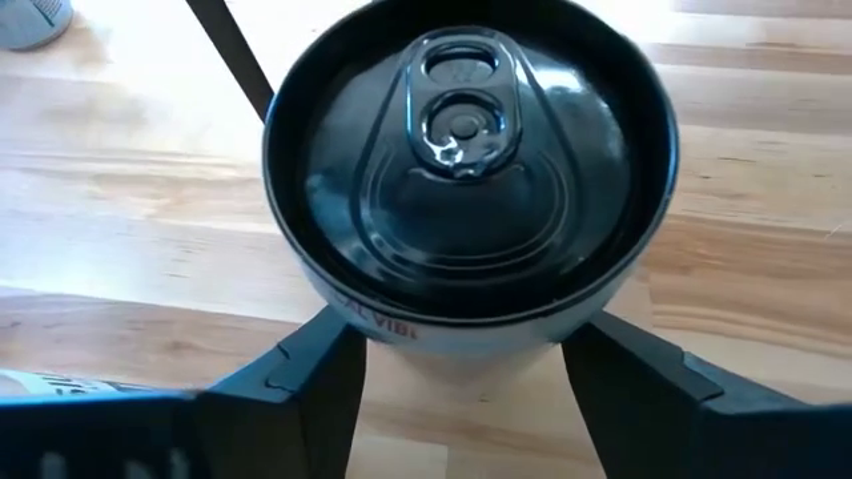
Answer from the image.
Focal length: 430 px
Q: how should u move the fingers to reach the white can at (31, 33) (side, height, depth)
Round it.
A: 27 centimeters left, 8 centimeters up and 21 centimeters forward to get there.
